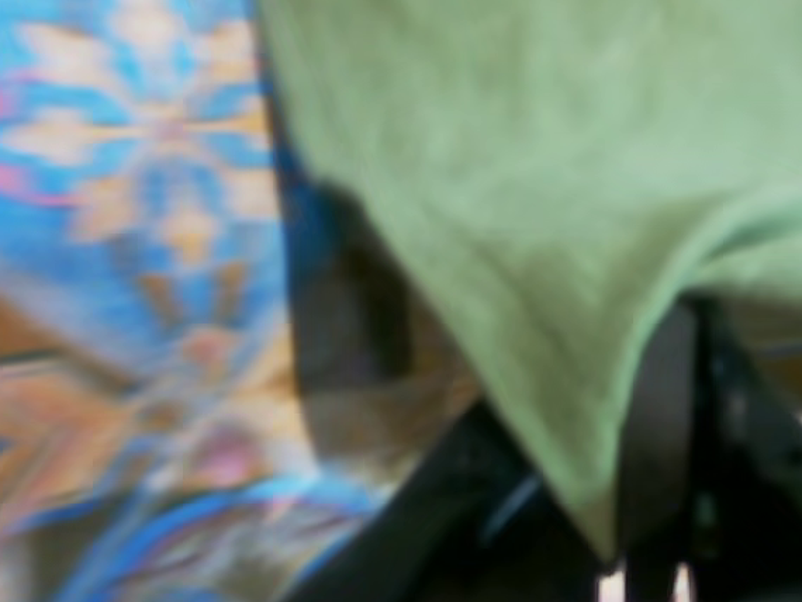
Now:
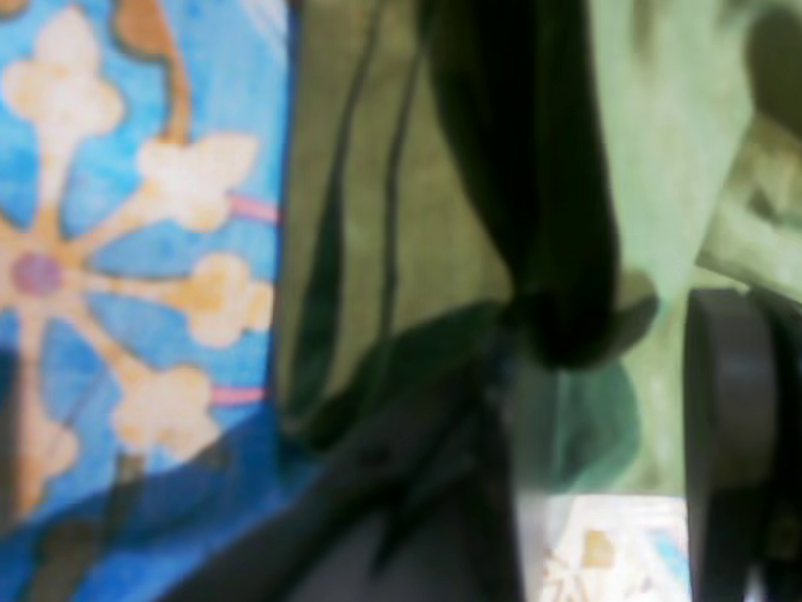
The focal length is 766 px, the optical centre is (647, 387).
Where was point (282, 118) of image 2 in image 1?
[257, 2]
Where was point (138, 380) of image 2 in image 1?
[230, 180]
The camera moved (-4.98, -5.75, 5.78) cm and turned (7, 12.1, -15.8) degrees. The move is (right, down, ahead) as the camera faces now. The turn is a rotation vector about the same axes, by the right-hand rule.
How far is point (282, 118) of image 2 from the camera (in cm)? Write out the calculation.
Match in image 1: (257, 2)
Lens distortion: small
Without the rotation = (257, 2) rotated by (-7, -12.1, 15.8) degrees = (184, -44)
Disparity in y = -44 - 118 = -162 px
Pixels from centre = -44 - 387 = -431 px
Depth = (focal length × move down - pixels from centre × move ahead) / disparity = (766 × (-5.75) - (-431) × 5.78) / (-162) = (-4404.5 - (-2491.18)) / (-162) = -1913.32 / (-162) = 11.8 cm
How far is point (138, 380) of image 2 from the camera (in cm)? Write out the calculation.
Match in image 1: (230, 180)
Lens distortion: small
Without the rotation = (230, 180) rotated by (-7, -12.1, 15.8) degrees = (85, 116)
Disparity in y = 116 - 380 = -264 px
Pixels from centre = 116 - 387 = -271 px
Depth = (focal length × move down - pixels from centre × move ahead) / disparity = (766 × (-5.75) - (-271) × 5.78) / (-264) = (-4404.5 - (-1566.38)) / (-264) = -2838.12 / (-264) = 10.8 cm
